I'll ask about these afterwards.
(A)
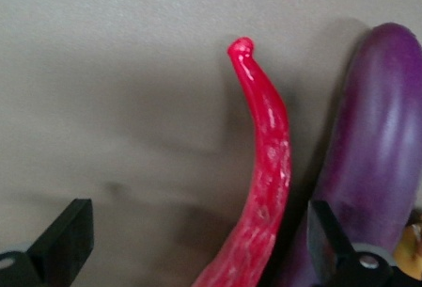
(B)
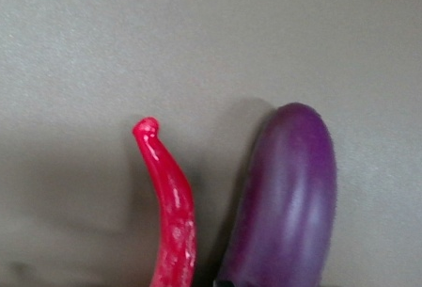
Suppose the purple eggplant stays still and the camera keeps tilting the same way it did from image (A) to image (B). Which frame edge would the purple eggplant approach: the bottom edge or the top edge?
The bottom edge
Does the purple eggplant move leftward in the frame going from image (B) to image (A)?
No
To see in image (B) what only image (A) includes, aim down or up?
Down
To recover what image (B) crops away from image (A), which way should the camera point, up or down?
Down
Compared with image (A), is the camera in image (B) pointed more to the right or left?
Right
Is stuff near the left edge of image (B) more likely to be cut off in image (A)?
No
